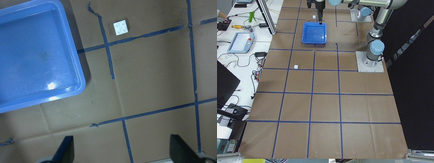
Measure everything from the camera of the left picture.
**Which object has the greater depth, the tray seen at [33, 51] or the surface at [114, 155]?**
surface at [114, 155]

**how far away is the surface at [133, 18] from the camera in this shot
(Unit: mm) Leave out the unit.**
428

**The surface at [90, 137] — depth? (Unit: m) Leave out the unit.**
0.530

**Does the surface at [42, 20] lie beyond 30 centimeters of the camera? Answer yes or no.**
yes

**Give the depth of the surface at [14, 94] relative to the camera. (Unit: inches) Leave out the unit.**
19.1

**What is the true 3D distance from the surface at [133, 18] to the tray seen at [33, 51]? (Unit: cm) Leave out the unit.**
29.3

